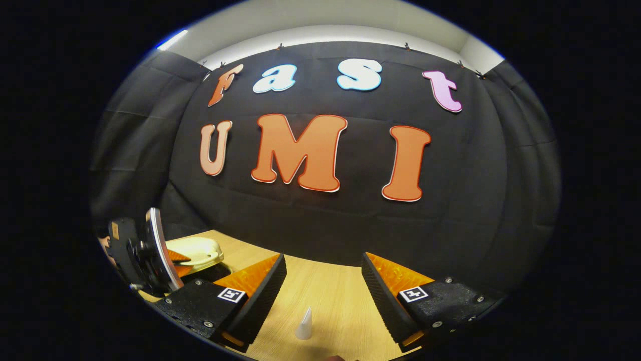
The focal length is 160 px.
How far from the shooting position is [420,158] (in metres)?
0.475

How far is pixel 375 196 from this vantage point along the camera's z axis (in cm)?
52.9

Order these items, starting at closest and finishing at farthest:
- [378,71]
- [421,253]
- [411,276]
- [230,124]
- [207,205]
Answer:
[411,276] < [378,71] < [421,253] < [230,124] < [207,205]

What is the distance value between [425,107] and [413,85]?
0.114 m

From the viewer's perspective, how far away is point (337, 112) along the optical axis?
51.4 cm

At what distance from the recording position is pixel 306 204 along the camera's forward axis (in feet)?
1.910

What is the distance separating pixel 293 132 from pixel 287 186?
226mm

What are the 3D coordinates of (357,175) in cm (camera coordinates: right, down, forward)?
(11.9, -4.0, 52.9)

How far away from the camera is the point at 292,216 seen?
0.605 metres

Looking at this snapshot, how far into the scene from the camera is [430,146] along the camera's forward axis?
1.511 feet

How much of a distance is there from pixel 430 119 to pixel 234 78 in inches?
38.88

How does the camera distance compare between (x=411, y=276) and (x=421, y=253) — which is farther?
(x=421, y=253)

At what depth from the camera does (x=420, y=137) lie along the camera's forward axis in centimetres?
46.3

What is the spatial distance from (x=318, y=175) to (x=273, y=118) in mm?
315

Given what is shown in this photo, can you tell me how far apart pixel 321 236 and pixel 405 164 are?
0.436 metres

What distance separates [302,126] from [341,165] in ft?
0.706

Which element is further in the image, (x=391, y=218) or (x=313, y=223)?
(x=313, y=223)

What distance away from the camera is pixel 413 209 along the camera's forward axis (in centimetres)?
50.7

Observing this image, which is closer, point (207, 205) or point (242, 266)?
point (242, 266)

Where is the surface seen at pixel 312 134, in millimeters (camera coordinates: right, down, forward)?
(-34, -205, 536)

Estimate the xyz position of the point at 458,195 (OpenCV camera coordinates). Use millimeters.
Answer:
(538, 43, 457)

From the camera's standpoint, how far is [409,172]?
19.31 inches

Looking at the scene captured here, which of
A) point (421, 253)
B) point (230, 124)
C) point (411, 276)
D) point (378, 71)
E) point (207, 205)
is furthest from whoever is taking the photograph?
point (207, 205)
